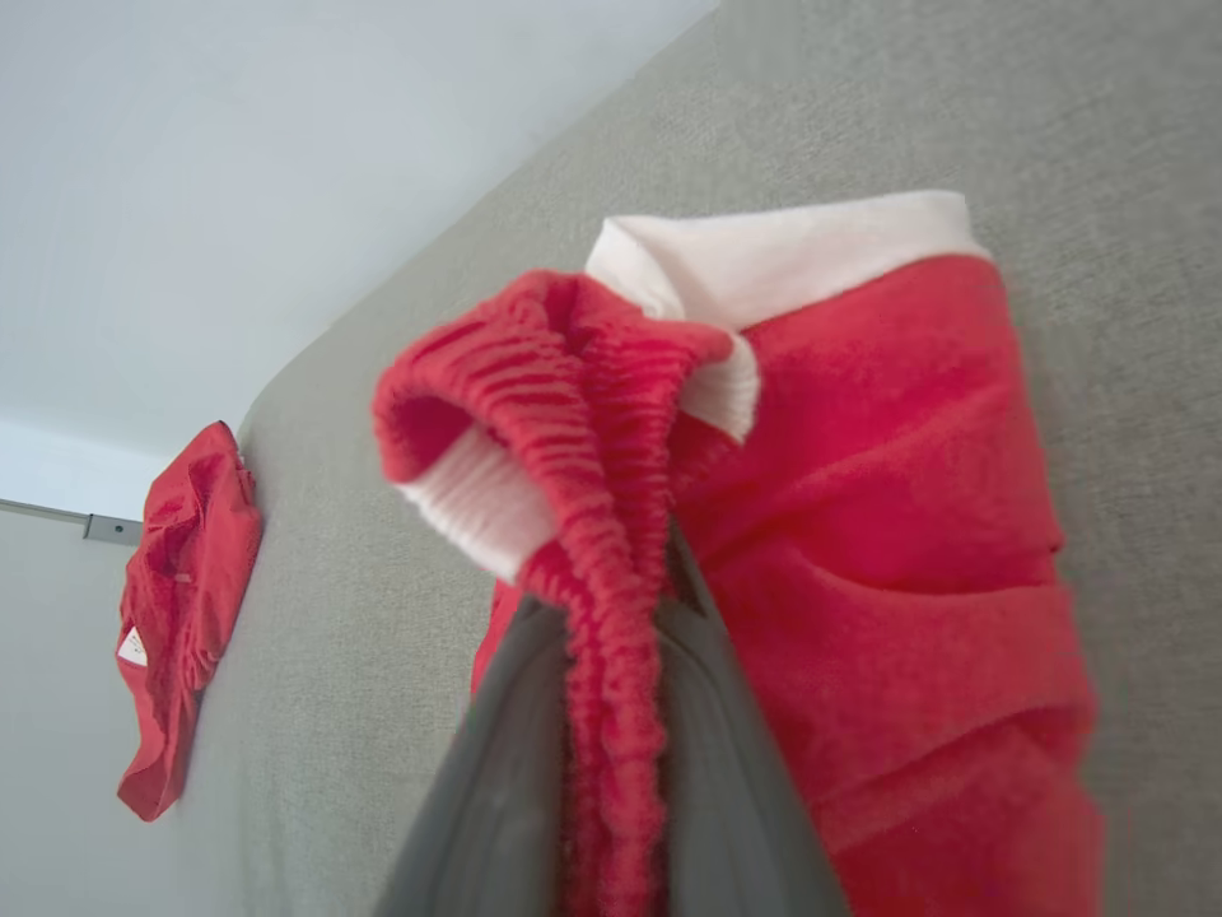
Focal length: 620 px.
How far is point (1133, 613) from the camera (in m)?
0.124
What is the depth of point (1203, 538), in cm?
11.9
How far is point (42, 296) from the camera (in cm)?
67.9
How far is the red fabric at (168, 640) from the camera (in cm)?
50.6
